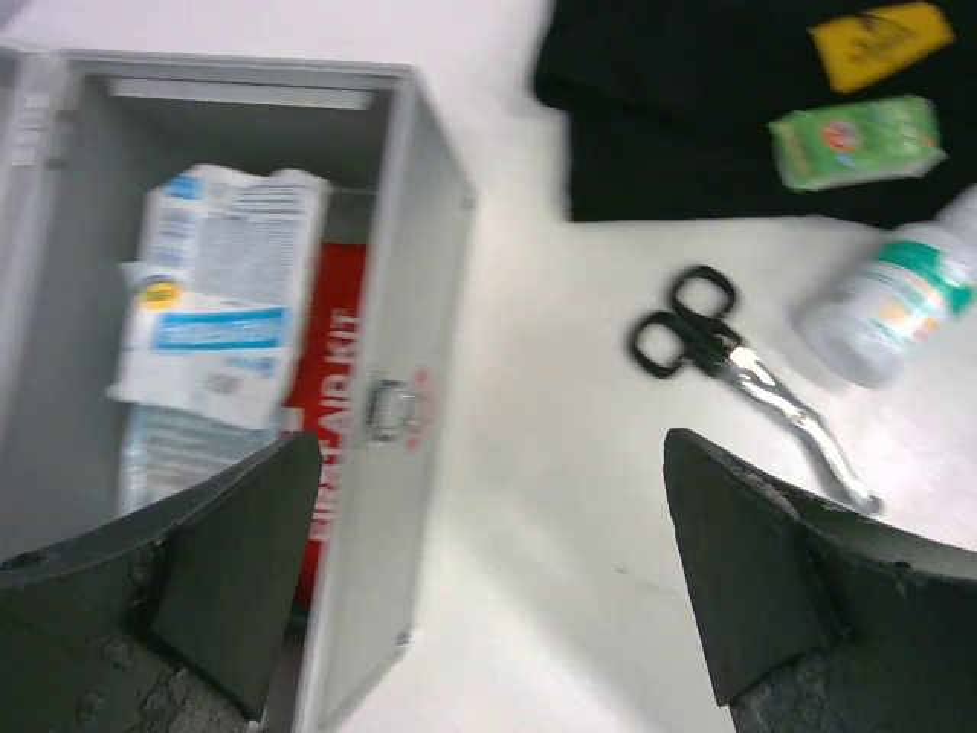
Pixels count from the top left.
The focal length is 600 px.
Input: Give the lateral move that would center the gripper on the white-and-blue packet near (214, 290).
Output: left by 0.123 m
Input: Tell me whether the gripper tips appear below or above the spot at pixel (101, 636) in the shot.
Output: above
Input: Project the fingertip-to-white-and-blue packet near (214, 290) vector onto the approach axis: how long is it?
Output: 0.115 m
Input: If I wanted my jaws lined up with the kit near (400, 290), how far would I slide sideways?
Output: left by 0.034 m
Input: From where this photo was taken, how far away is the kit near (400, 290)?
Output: 0.229 m
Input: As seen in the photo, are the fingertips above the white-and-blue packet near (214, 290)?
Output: no
